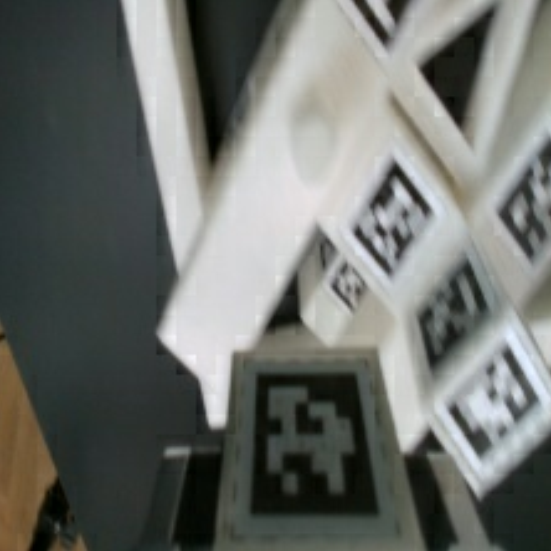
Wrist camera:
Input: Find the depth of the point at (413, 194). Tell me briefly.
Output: Somewhere near 131 millimetres.
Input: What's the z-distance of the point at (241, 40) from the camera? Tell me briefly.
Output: Depth: 217 millimetres.
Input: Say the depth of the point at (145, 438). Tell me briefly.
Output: About 311 millimetres.
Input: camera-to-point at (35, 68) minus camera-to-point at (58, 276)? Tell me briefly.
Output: Close to -42 millimetres.
